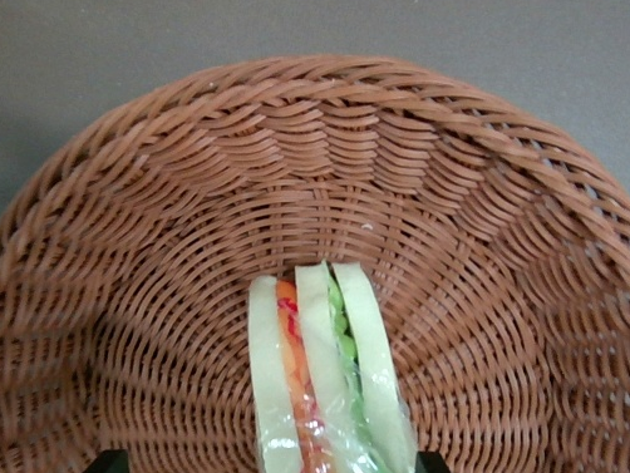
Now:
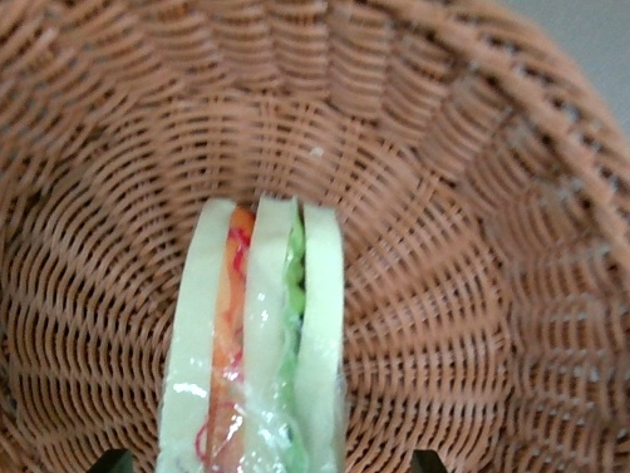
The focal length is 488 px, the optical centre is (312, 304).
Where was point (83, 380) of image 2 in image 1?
[170, 440]
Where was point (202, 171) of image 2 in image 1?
[268, 251]
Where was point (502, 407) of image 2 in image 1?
[546, 429]
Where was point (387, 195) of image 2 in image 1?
[431, 258]
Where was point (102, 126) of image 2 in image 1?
[175, 217]
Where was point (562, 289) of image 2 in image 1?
[593, 328]
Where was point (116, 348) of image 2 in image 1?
[199, 409]
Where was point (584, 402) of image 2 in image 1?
[621, 423]
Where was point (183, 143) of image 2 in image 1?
[249, 228]
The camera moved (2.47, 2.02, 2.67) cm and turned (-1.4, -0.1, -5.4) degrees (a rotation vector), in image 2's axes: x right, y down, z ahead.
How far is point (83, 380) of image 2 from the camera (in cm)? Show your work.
In image 1: (170, 440)
Lens distortion: small
With the camera's turn undone = (170, 440) rotated by (1.4, 0.1, 5.4) degrees = (160, 413)
Disparity in x = 160 − 83 = 77 px
Pixels from centre = 160 − 312 = -152 px
Depth = (focal length × move right − pixels from centre × move ahead) ÷ disparity = (488 × 2.47 − (-152) × 2.67) ÷ 77 = (1205.36 − (-405.84)) ÷ 77 = 1611.2 ÷ 77 = 20.9 cm
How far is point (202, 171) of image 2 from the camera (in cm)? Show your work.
In image 1: (268, 251)
Lens distortion: small
With the camera's turn undone = (268, 251) rotated by (1.4, 0.1, 5.4) degrees = (274, 235)
Disparity in x = 274 − 202 = 72 px
Pixels from centre = 274 − 312 = -38 px
Depth = (focal length × move right − pixels from centre × move ahead) ÷ disparity = (488 × 2.47 − (-38) × 2.67) ÷ 72 = (1205.36 − (-101.46)) ÷ 72 = 1306.82 ÷ 72 = 18.2 cm
